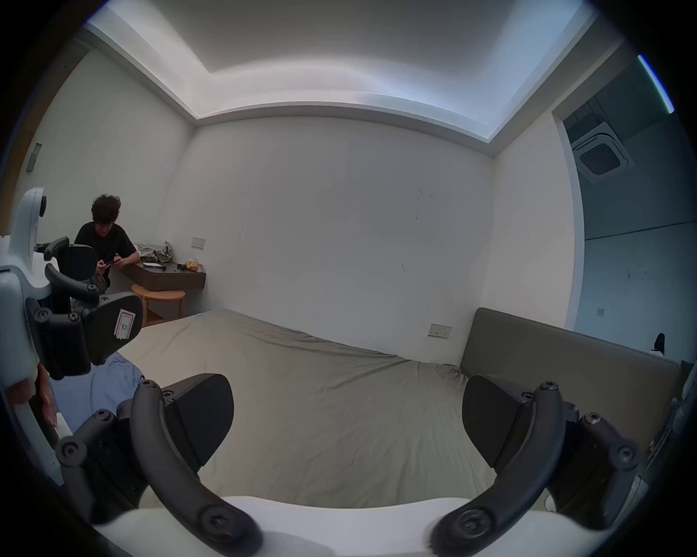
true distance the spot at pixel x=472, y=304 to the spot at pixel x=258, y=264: 1.69 meters
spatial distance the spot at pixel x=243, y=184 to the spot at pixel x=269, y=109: 0.79 meters
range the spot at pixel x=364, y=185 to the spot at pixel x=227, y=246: 1.23 meters
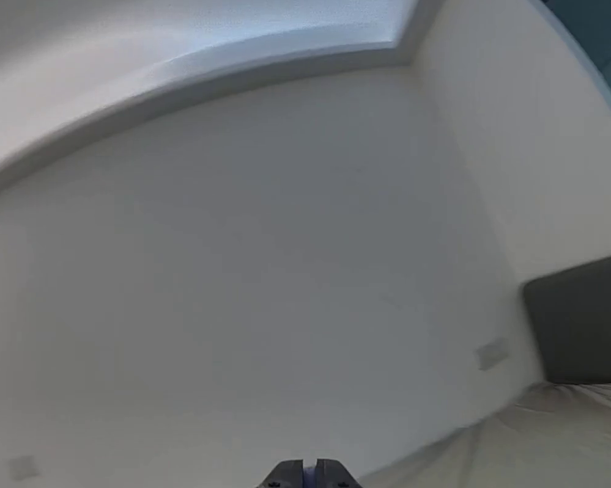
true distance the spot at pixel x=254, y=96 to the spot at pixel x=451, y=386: 1.62 meters
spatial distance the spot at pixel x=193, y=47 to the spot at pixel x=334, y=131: 0.87 meters
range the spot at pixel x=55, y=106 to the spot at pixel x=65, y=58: 0.35 meters
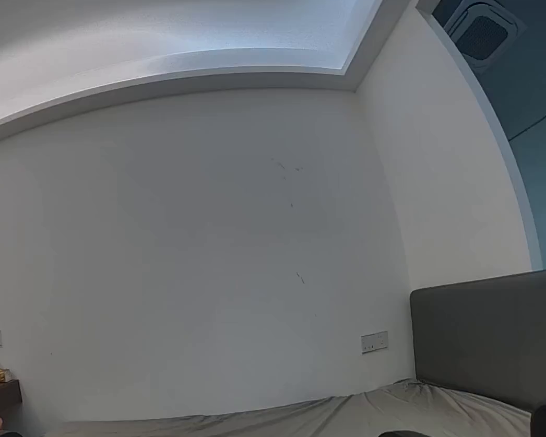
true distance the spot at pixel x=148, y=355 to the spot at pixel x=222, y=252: 0.64 meters
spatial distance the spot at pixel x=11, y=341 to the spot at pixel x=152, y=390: 0.88 meters
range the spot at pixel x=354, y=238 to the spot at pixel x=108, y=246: 1.32 meters
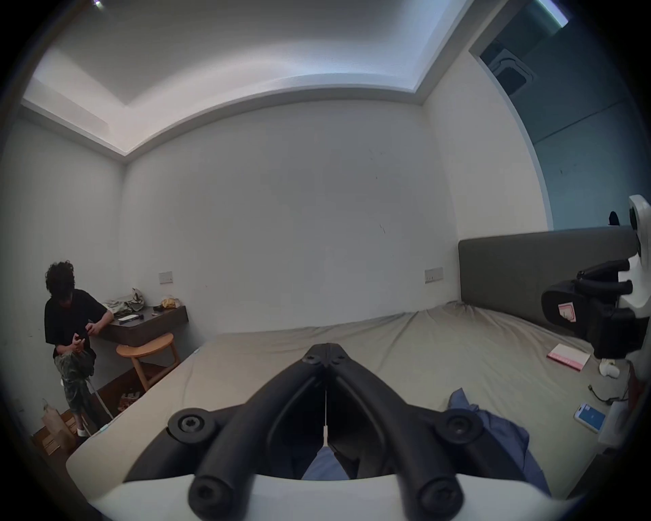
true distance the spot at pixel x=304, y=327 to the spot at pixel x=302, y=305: 0.17 meters
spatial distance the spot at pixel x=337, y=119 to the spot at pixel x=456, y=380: 1.81 meters
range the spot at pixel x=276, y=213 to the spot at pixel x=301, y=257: 0.36 meters
